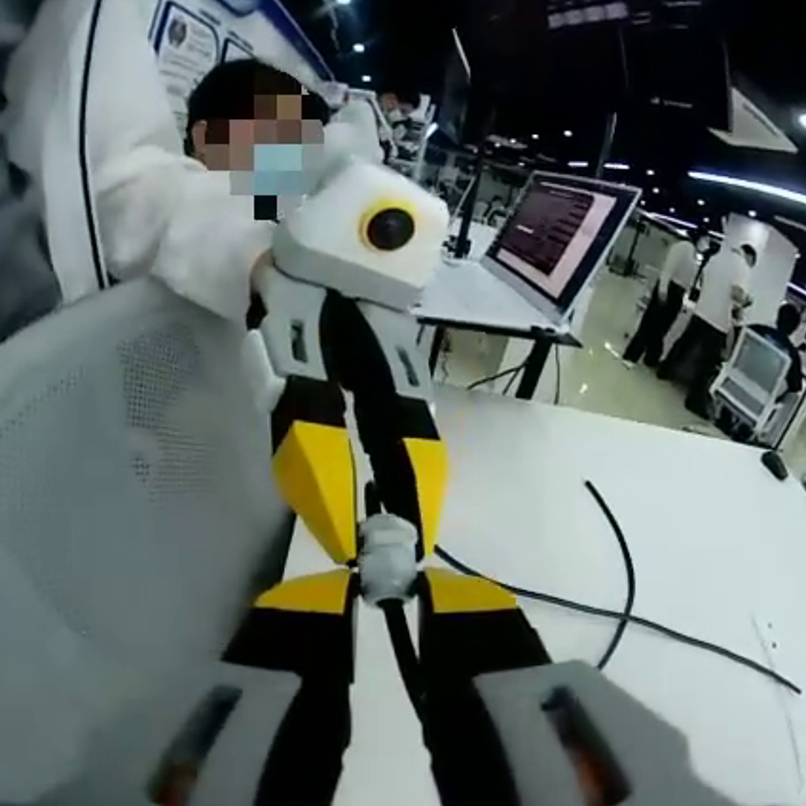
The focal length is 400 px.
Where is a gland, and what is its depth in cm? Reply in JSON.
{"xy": [385, 556], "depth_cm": 11.7}
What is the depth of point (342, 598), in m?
0.09
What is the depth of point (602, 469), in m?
0.53
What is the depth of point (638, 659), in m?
0.27
